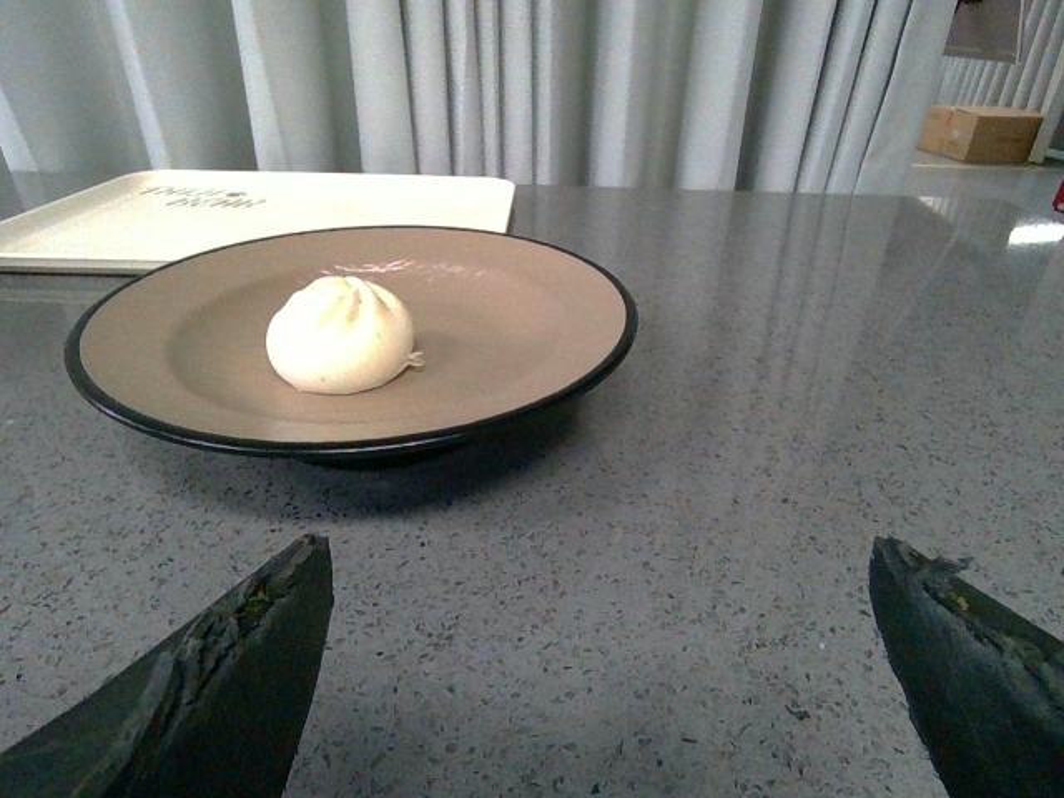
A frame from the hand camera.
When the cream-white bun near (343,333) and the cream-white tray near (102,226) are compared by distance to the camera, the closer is the cream-white bun.
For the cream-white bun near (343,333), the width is 0.058m.
